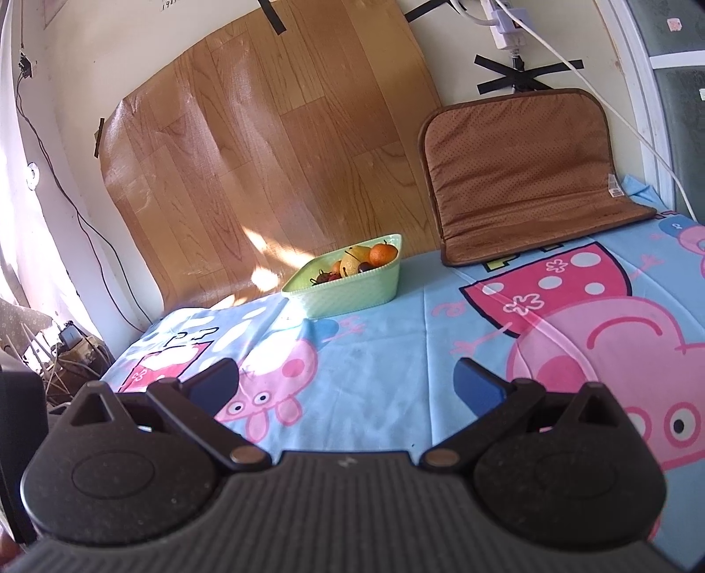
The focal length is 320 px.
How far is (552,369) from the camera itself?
0.215 meters

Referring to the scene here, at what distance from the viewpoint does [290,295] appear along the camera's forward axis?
443mm

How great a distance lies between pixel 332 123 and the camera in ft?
1.700

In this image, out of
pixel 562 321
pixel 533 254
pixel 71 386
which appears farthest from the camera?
pixel 71 386

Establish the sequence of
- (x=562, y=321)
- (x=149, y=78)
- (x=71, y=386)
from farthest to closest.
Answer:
1. (x=71, y=386)
2. (x=149, y=78)
3. (x=562, y=321)

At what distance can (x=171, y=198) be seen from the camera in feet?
2.148

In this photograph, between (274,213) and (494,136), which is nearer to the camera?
(494,136)

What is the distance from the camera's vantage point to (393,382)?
285 millimetres

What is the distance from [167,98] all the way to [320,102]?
34.7 centimetres

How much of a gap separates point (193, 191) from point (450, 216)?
0.528 meters

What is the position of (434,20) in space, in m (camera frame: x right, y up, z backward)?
(0.158, 0.458, -0.423)

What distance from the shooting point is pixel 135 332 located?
81.1cm

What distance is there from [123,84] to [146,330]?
0.684 meters

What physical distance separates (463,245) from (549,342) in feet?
0.924

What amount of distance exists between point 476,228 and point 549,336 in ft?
1.098

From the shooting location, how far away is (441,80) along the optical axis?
0.470 metres

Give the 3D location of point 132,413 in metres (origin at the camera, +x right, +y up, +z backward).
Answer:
(-0.060, -0.037, -0.074)

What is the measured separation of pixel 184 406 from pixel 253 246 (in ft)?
2.075

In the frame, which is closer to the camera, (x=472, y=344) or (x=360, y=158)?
(x=472, y=344)

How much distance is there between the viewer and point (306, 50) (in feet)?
1.553

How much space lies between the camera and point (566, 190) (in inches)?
19.07

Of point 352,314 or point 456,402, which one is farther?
point 352,314

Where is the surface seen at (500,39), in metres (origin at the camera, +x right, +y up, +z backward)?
(0.261, 0.406, -0.390)
